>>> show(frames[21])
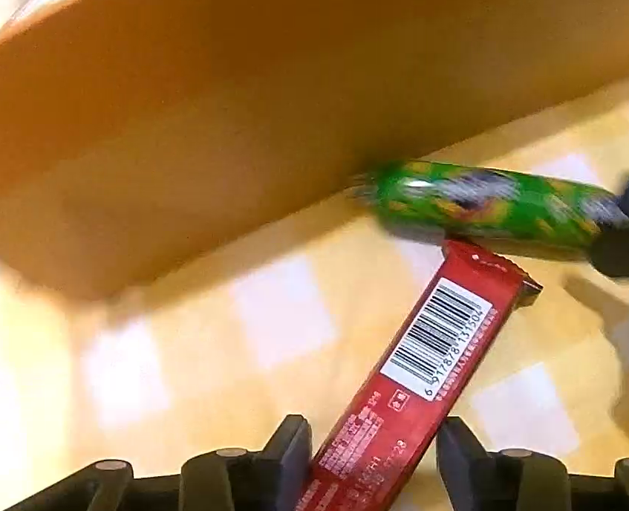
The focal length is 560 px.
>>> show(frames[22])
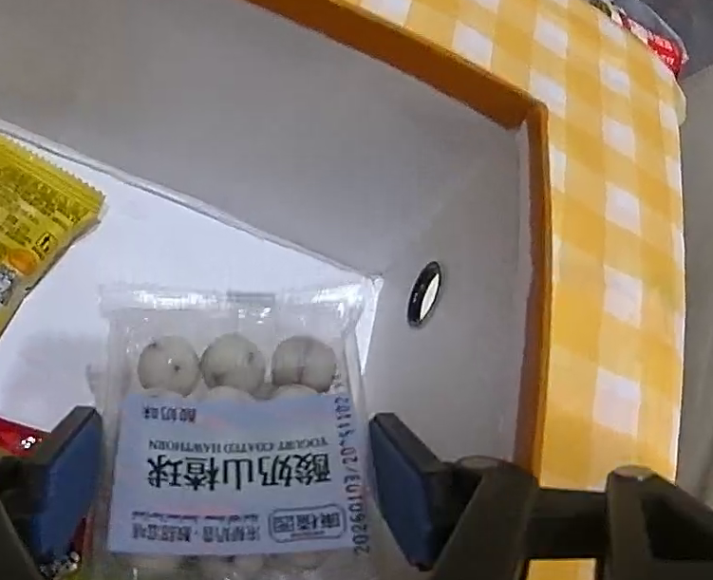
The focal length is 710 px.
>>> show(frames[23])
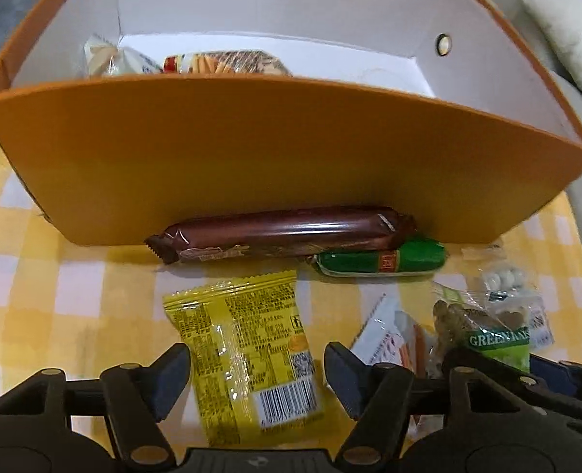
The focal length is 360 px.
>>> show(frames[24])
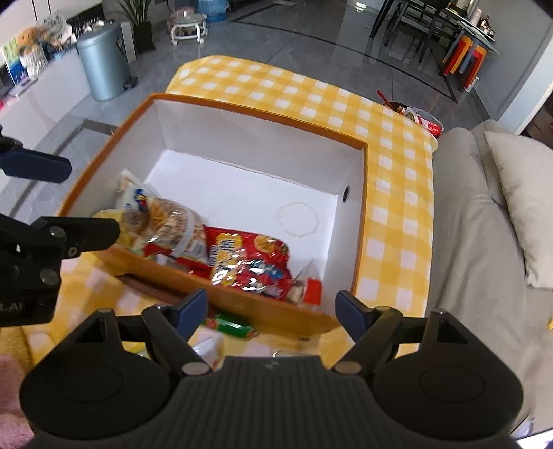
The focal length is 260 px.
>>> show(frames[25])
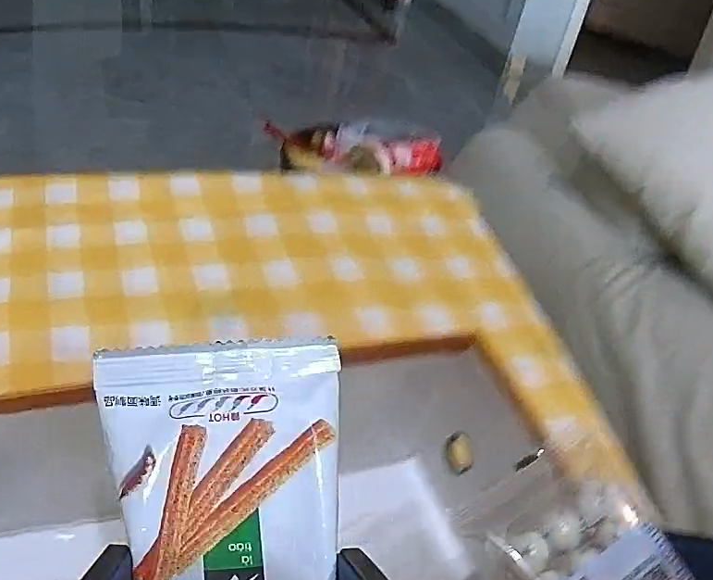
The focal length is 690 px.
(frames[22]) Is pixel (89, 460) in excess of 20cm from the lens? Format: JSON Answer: {"result": false}
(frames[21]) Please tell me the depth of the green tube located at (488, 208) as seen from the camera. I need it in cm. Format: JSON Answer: {"result_cm": 15.9}
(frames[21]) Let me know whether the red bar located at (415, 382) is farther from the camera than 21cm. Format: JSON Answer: {"result": false}
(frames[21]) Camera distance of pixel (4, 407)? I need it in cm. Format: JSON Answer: {"result_cm": 16.2}
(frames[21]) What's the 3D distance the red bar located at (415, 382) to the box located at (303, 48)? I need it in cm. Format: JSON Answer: {"result_cm": 9.3}
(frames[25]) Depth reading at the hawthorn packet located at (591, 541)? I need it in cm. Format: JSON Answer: {"result_cm": 20.1}
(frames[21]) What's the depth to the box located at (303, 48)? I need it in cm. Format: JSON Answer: {"result_cm": 10.8}
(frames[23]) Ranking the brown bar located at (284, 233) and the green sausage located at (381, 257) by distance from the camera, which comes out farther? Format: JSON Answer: {"result": "green sausage"}
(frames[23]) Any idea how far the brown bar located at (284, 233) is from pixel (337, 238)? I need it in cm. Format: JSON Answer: {"result_cm": 2.5}
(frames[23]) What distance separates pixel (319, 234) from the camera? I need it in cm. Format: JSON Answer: {"result_cm": 16.7}
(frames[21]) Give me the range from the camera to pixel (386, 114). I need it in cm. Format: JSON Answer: {"result_cm": 14.5}
